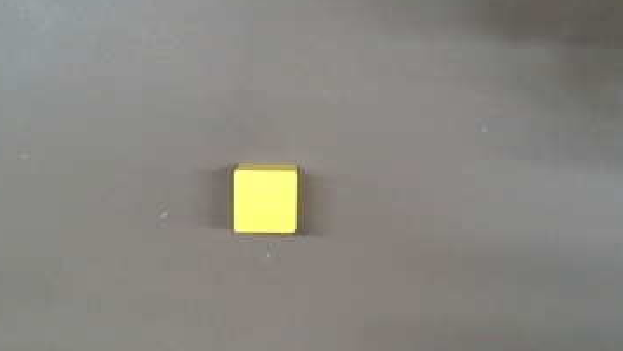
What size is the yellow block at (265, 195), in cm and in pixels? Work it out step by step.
True span ~ 5.2 cm
Opposite edges: (265, 165), (265, 231)
Span in the image = 231 - 165 = 66 px
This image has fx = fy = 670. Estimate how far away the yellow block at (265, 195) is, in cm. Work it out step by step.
Distance = focal length * true span / span in the image = 670 * 5.2 / 66 = 52.8 cm
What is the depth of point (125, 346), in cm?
59.7
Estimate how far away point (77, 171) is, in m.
0.58
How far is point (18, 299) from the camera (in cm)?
59.4
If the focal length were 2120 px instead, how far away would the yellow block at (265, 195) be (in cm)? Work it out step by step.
Distance = focal length * true span / span in the image = 2120 * 5.2 / 66 = 167.0 cm
